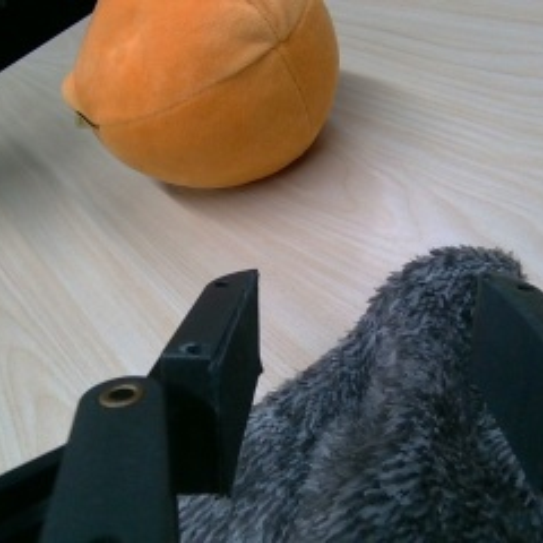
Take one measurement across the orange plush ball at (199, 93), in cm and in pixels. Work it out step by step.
Real size ≈ 13.4 cm
Edge pixels: (64, 93), (333, 93)
Apparent size = 333 - 64 = 269 px
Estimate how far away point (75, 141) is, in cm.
36.7
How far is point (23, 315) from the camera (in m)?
0.261
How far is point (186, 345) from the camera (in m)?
0.074
